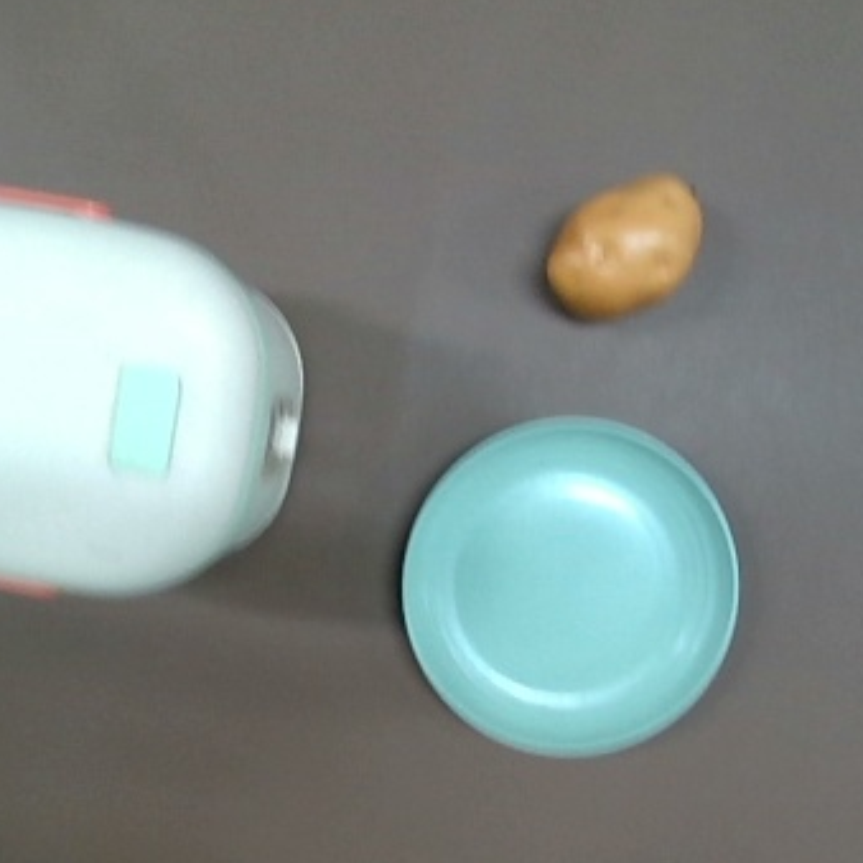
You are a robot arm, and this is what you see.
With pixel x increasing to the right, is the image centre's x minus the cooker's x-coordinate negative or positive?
positive
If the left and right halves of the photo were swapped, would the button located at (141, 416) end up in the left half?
no
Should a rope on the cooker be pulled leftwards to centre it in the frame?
no
